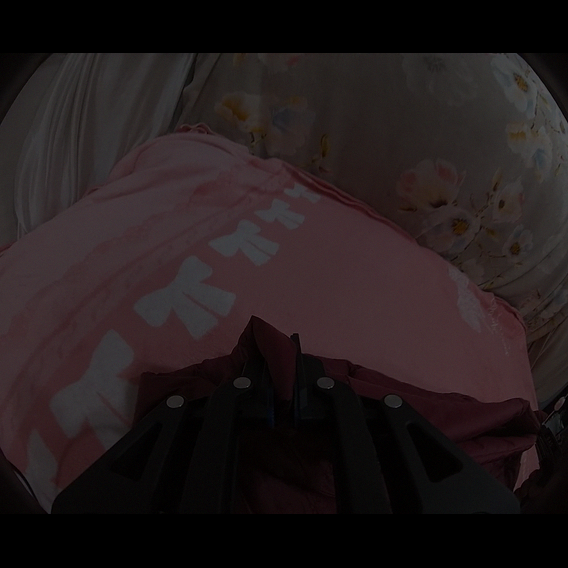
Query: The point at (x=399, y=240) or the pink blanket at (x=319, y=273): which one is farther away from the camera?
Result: the point at (x=399, y=240)
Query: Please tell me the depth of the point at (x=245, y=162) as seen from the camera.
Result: approx. 0.505 meters
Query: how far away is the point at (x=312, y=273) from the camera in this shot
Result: approx. 0.344 meters
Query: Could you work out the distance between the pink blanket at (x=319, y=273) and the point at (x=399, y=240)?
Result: approx. 0.335 meters
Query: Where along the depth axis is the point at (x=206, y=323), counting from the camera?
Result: approx. 0.212 meters
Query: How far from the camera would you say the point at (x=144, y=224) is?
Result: approx. 0.292 meters
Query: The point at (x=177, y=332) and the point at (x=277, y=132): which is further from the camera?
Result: the point at (x=277, y=132)
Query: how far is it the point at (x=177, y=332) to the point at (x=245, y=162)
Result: approx. 0.482 meters
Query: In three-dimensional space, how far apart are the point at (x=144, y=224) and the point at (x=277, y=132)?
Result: approx. 0.443 meters
